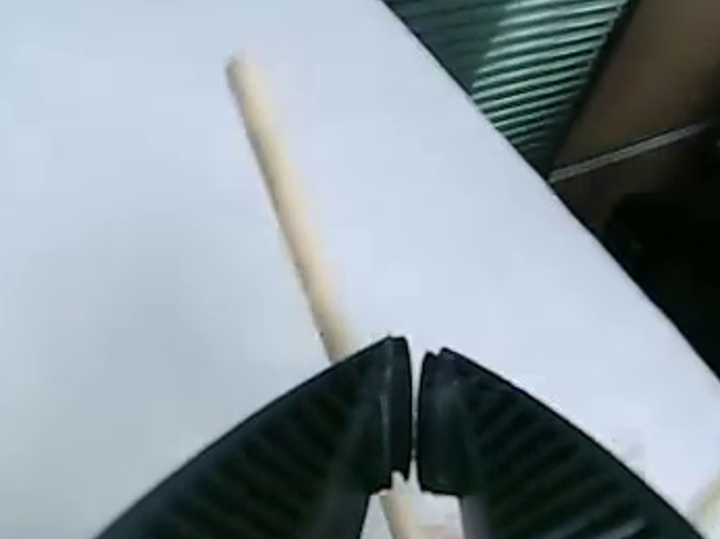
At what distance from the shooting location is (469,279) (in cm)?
44.7

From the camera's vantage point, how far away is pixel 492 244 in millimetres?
467

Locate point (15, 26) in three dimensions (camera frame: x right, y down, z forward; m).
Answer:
(-0.166, -0.119, 0.475)

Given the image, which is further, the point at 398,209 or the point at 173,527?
the point at 398,209

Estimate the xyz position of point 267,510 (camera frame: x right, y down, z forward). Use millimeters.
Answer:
(-9, 25, 100)

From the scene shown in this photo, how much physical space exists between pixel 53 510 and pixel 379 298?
159mm

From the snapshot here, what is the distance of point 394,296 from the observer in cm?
42.9

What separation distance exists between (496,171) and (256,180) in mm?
132

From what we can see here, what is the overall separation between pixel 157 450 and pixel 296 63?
24.1 cm

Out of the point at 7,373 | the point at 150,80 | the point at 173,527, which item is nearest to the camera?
the point at 173,527

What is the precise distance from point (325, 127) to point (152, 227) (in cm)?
11.4

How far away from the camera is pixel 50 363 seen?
1.204 feet

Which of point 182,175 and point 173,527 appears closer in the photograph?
point 173,527

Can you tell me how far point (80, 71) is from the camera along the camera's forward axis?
46.7 centimetres

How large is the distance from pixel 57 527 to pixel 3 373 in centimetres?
6.3

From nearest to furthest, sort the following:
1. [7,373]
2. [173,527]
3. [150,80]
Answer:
1. [173,527]
2. [7,373]
3. [150,80]

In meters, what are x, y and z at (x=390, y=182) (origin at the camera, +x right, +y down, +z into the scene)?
(0.015, -0.044, 0.475)

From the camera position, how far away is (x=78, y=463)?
1.135 feet

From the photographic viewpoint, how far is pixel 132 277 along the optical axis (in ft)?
1.311

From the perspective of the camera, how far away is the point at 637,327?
17.97 inches

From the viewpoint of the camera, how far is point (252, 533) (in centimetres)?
9.7

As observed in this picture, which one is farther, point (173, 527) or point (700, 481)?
point (700, 481)

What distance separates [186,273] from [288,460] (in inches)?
12.13
